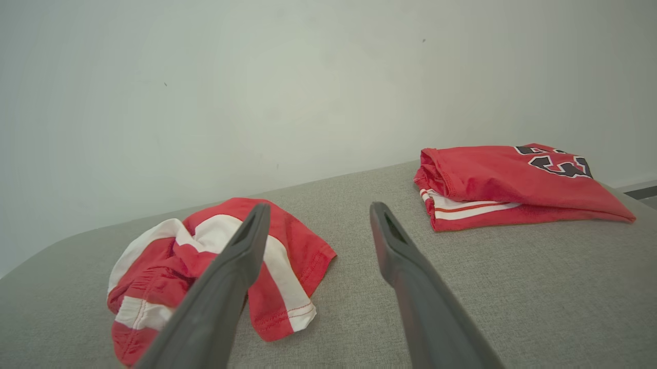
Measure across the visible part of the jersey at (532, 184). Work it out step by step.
Physical span ≈ 20.0 cm
Edges: (420, 190), (597, 182)
Apparent span = √((597 - 420)² + (190 - 182)²) = 177 px
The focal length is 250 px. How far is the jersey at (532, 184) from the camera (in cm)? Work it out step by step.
Distance from the camera = focal length · physical span / apparent span = 250 · 20.0 / 177 = 28.2 cm
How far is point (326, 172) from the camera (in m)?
0.648
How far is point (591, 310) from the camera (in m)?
0.179
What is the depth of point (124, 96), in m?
0.563
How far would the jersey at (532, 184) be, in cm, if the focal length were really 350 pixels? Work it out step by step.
Distance from the camera = focal length · physical span / apparent span = 350 · 20.0 / 177 = 39.5 cm
